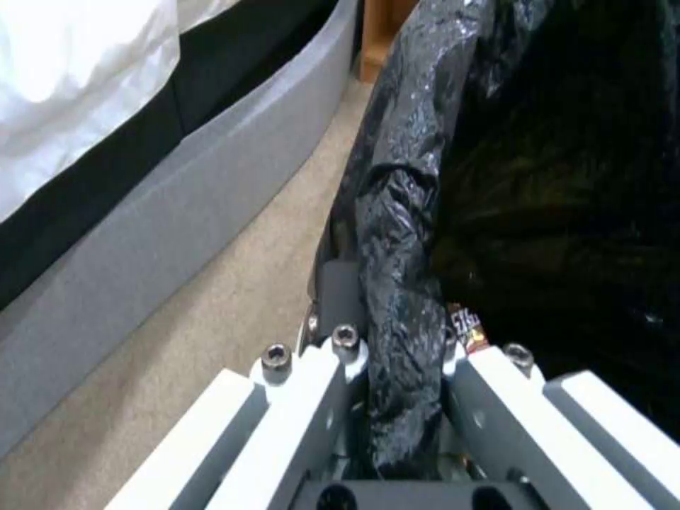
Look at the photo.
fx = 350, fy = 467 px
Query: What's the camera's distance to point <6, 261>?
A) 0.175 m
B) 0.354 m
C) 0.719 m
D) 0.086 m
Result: B
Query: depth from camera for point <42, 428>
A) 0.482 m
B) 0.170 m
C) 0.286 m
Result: A
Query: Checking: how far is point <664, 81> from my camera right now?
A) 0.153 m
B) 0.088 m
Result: A
